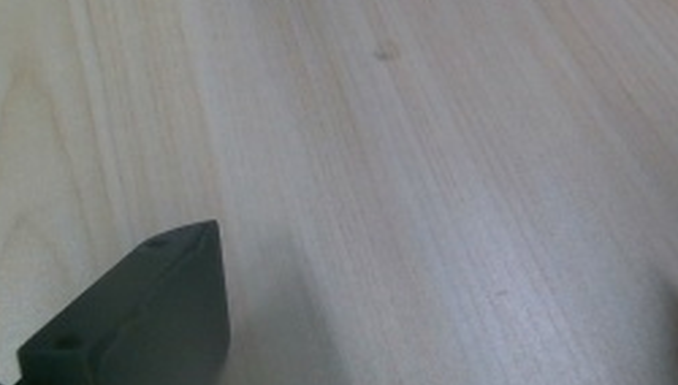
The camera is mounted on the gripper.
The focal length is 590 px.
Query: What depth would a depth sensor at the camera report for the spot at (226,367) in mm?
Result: I'd say 101 mm.
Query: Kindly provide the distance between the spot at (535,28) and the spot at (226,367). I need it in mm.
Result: About 100 mm, straight-line.
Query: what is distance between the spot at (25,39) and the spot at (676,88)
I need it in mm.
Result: Around 149 mm, point to point.
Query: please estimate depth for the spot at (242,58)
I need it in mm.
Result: I'd say 139 mm.
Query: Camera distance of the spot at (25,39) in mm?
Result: Around 148 mm.
